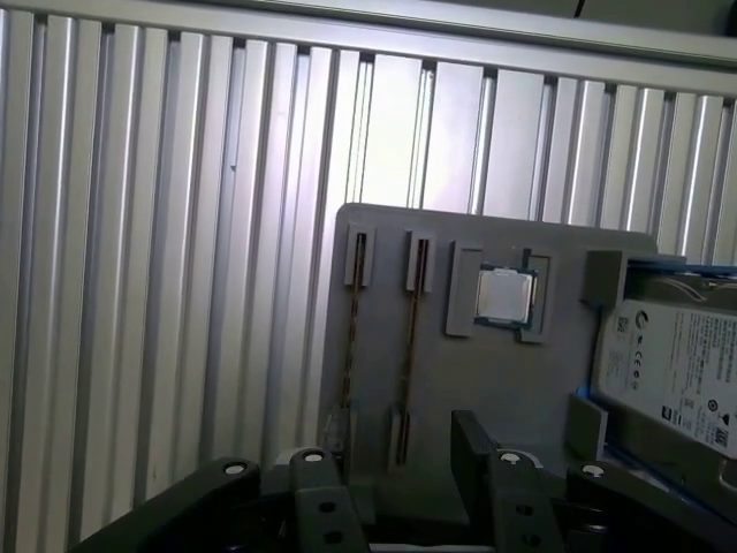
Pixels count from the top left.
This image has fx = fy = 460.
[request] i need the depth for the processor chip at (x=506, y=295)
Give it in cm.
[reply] 27.7 centimeters
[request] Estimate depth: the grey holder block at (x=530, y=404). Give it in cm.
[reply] 29.0 centimeters
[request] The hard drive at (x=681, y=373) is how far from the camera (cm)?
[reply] 21.4 centimeters
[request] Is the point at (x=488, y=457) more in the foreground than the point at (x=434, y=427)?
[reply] yes
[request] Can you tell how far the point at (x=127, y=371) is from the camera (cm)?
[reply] 28.8 centimeters
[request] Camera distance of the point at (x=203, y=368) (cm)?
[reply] 28.8 centimeters
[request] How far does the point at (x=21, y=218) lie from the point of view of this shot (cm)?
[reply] 28.1 centimeters
